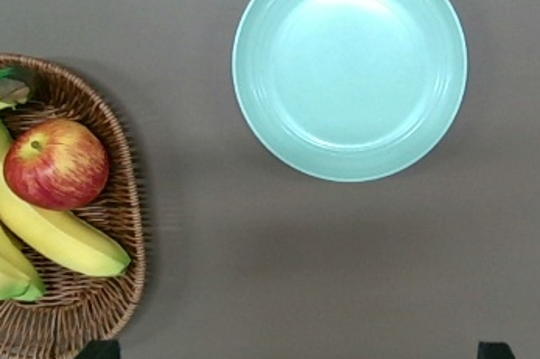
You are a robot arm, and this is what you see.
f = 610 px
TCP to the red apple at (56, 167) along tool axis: 317 millimetres
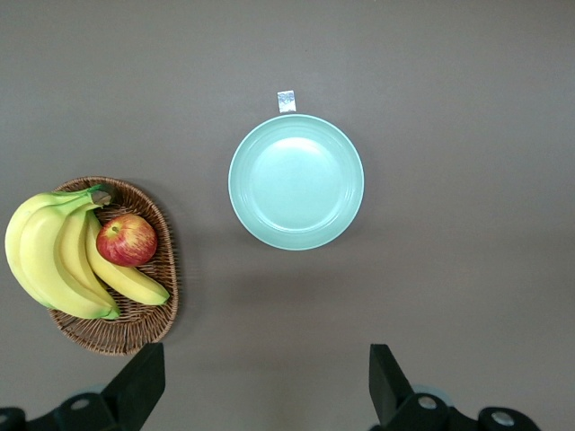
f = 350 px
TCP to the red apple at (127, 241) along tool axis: 316 millimetres
